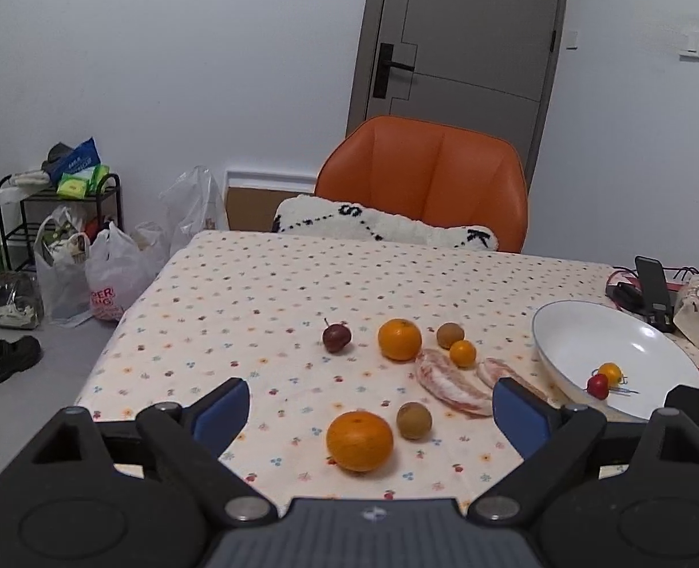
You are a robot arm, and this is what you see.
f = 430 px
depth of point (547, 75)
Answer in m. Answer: 1.6
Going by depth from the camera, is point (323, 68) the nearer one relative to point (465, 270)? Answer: no
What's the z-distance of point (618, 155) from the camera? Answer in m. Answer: 1.2
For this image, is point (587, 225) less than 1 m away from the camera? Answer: no
